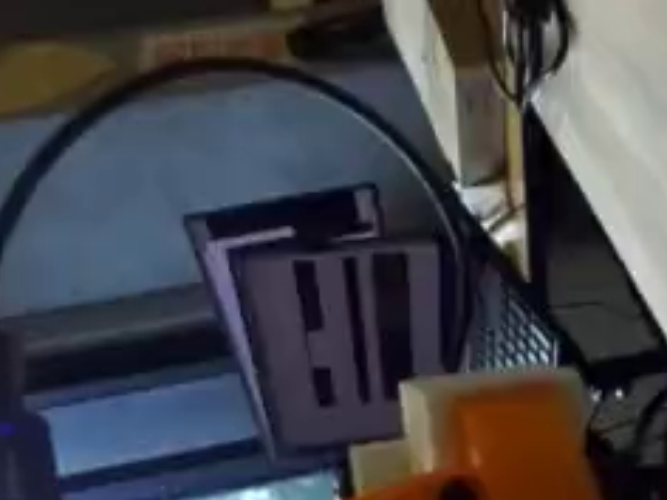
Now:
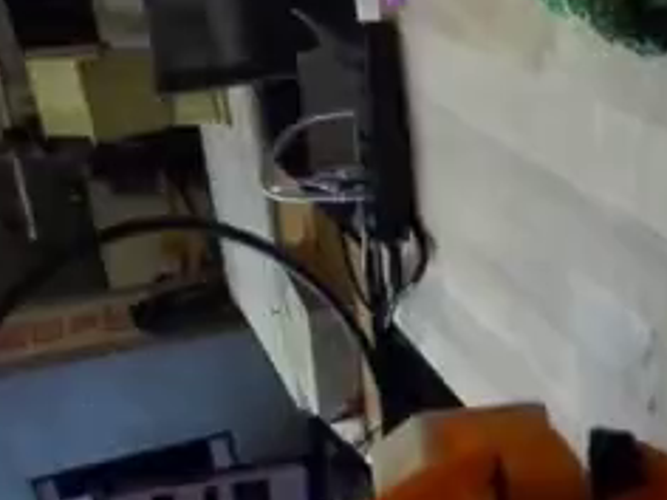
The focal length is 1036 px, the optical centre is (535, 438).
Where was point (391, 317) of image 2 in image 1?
[529, 98]
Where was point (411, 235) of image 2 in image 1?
[553, 16]
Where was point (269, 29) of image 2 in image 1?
out of view
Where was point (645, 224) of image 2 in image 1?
out of view
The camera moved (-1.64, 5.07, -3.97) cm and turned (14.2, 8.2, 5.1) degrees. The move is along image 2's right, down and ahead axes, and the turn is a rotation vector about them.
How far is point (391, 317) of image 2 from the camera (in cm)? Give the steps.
In image 1: (529, 98)
Lens distortion: small
Without the rotation = (529, 98) rotated by (-14.2, -8.2, -5.1) degrees = (365, 372)
Parallax in y = 372 - 317 = 55 px
Pixels from centre = 372 - 438 = -66 px
Depth = (focal length · move down - pixels from centre · move ahead) / parallax = (1036 · 5.07 - (-66) · (-3.97)) / 55 = (5252.52 - 262.02) / 55 = 4990.5 / 55 = 90.7 cm
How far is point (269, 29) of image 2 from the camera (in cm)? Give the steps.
In image 1: out of view, so can't triangulate
Depth ≈ 179.2 cm
